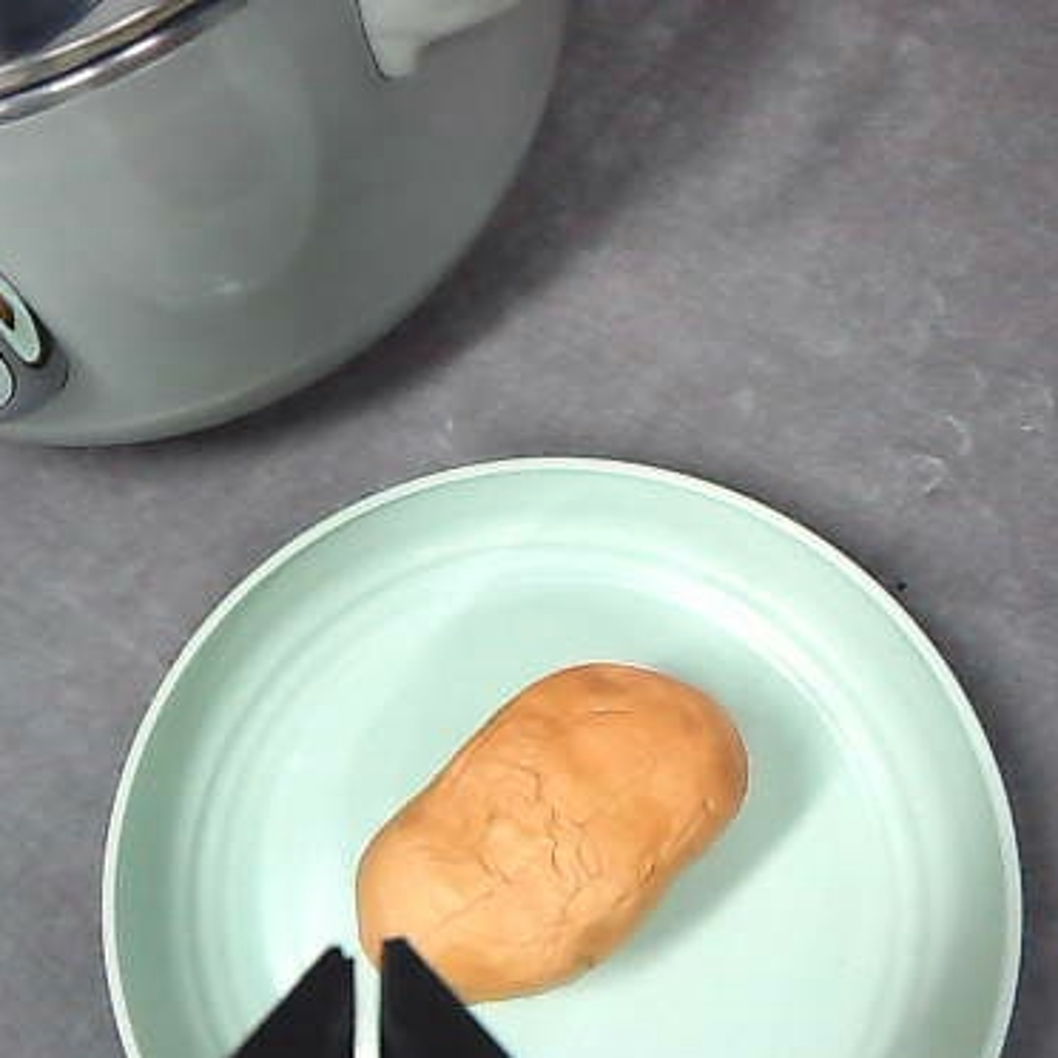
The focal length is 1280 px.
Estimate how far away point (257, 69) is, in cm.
25.4
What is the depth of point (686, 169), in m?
0.365
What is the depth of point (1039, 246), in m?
0.335
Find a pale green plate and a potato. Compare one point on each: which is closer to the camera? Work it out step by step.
Pale green plate: pixel (783, 1050), depth ≈ 28.2 cm
Potato: pixel (556, 826), depth ≈ 25.5 cm
Compare the depths: 25.5 < 28.2
Closer to the camera: potato
